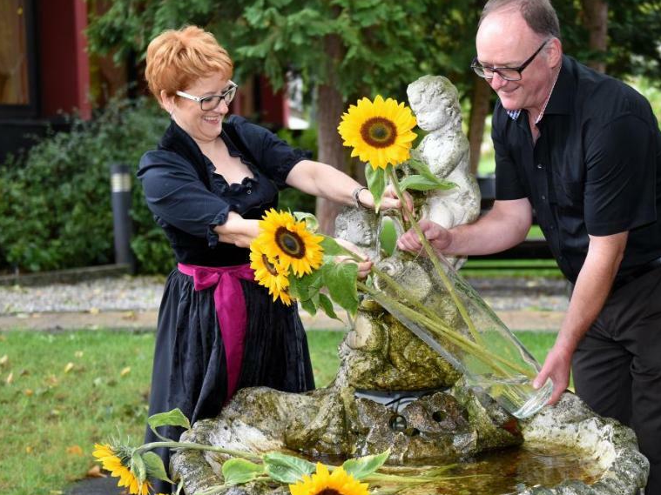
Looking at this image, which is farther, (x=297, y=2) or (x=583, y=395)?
(x=297, y=2)

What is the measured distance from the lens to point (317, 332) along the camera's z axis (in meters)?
7.87

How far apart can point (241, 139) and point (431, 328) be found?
1108mm

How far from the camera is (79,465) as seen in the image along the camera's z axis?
16.8 ft

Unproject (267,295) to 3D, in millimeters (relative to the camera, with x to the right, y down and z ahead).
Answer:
(-193, 148, 3447)

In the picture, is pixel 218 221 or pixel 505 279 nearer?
pixel 218 221

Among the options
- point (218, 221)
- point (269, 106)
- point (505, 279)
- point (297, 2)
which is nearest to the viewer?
point (218, 221)

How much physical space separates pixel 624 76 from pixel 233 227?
913cm

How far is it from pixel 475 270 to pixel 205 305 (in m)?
8.31

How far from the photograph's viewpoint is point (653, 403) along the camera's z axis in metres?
3.27

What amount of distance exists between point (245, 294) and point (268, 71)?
5628mm

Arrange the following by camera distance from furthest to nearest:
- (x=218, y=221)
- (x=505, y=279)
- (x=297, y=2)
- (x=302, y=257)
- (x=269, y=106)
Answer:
1. (x=269, y=106)
2. (x=505, y=279)
3. (x=297, y=2)
4. (x=218, y=221)
5. (x=302, y=257)

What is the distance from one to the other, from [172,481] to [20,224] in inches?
352

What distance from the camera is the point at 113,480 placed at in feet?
16.2

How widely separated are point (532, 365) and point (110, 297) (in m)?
7.71

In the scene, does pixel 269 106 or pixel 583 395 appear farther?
pixel 269 106

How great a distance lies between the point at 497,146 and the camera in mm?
3371

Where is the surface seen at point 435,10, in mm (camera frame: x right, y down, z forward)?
(872, -1967, 9135)

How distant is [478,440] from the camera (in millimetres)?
2982

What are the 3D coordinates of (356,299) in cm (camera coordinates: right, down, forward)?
(6, 12, 264)

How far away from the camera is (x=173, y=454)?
2889 millimetres

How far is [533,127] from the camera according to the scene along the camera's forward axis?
3.14 metres

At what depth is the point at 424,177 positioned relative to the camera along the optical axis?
2664 mm
